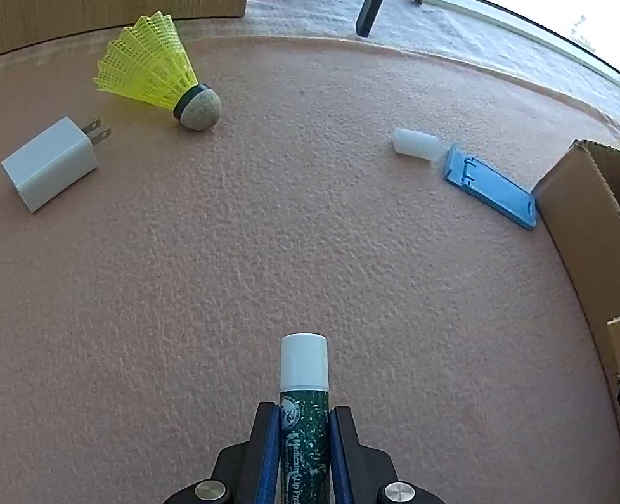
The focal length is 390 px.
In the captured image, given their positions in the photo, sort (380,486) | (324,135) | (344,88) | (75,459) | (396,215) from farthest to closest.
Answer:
1. (344,88)
2. (324,135)
3. (396,215)
4. (75,459)
5. (380,486)

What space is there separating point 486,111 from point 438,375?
258 mm

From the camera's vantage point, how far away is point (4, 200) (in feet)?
0.568

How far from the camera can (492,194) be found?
24.8cm

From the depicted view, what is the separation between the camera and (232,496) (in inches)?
2.80

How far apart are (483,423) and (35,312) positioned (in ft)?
0.737

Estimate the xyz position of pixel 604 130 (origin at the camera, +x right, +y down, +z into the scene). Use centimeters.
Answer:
(40.6, -18.9, 41.2)

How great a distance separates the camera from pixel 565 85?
46.2 cm

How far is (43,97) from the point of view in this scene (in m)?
0.220

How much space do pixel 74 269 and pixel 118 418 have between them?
0.075 metres

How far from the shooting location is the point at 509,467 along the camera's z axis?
157 millimetres

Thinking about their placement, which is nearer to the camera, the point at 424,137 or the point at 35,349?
the point at 35,349

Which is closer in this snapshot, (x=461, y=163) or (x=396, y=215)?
(x=396, y=215)

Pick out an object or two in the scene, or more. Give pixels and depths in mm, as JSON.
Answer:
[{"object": "cardboard box", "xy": [581, 234], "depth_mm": 221}, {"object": "pink mat", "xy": [174, 293], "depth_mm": 168}, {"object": "green lip balm stick", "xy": [303, 439], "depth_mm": 104}]

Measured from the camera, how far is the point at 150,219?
186 millimetres

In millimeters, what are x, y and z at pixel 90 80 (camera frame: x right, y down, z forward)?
(-158, -132, 235)

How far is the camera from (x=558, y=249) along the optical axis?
0.244 metres

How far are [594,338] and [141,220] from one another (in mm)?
290
